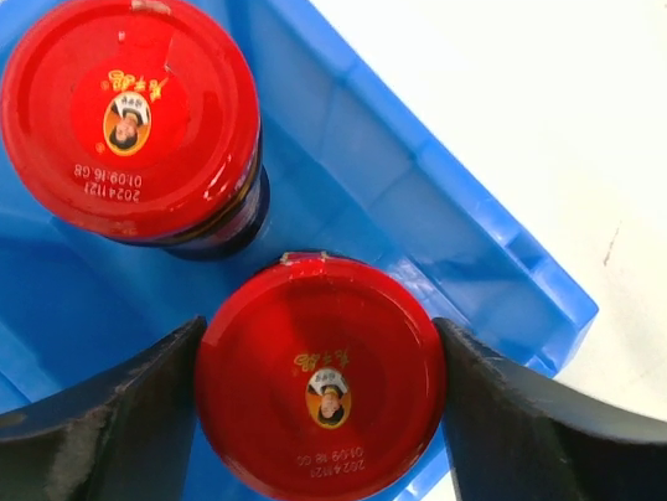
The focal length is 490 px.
How far does the blue tray located at <419, 220> lie from the point of view of this shot?

The z-distance from the camera to the blue tray located at <419, 220> is 20.0 centimeters.

What depth would a depth sensor at the camera report for pixel <216, 421>?

Pixel <216, 421> lies at roughly 11.0 centimeters from the camera.

How far from the camera would you say pixel <543, 447> is?

Pixel <543, 447> appears at a camera distance of 7.1 centimeters.

Depth reading at pixel <30, 342>?

The z-distance from the camera to pixel <30, 342> is 14.8 centimeters.

Check whether pixel <177, 481> lies at a greater depth than pixel <92, 492>. Return a boolean.

True

Give me the direct distance from the blue tray located at <419, 220> to pixel <340, 455>.

The blue tray located at <419, 220> and pixel <340, 455> are 11.3 centimeters apart.

